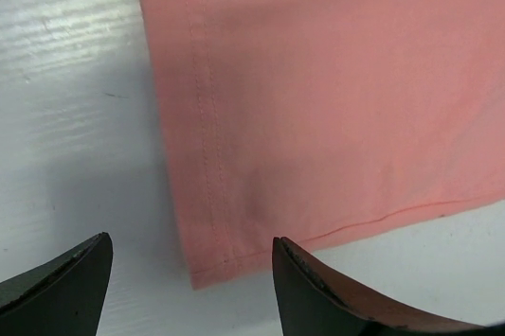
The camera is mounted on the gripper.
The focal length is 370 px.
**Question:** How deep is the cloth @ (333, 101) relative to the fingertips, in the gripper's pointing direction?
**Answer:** To be level with the cloth @ (333, 101), the gripper must still advance 0.066 m.

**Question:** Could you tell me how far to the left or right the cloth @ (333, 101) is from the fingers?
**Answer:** Lining my fingers up with the cloth @ (333, 101) takes a sideways move of 0.066 m to the right.

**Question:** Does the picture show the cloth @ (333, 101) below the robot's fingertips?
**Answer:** No.

